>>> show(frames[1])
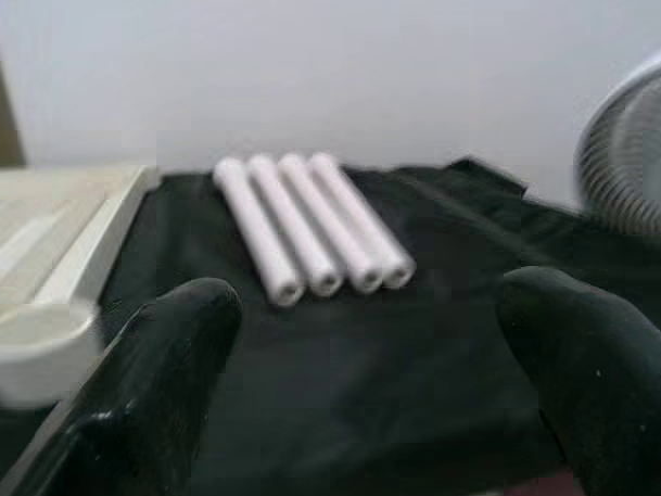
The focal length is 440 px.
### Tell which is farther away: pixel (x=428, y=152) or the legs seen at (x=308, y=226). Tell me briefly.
Pixel (x=428, y=152) is the farther one.

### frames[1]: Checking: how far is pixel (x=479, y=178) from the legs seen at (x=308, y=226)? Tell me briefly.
roughly 16.7 in

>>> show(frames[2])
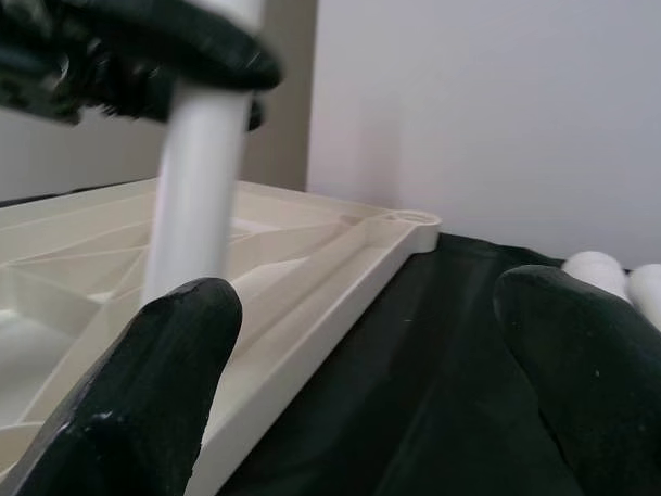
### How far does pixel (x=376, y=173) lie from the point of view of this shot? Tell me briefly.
21.7 in or so.

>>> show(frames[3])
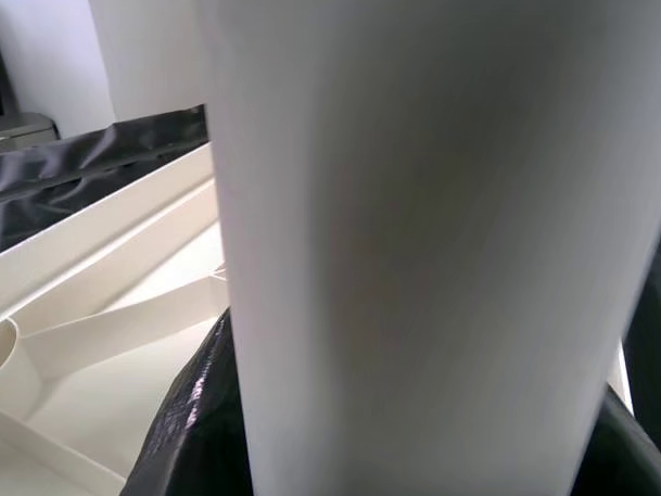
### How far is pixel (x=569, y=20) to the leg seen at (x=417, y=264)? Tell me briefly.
They're about 1.0 in apart.

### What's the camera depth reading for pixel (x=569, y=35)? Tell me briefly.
Maybe 1.5 in.

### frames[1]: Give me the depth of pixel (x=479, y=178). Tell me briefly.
29.3 in or so.

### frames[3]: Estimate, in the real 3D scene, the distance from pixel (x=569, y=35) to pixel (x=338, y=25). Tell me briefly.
approx 0.8 in

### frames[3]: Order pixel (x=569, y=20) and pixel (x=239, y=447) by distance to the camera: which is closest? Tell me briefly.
It looks like pixel (x=569, y=20) is nearer.

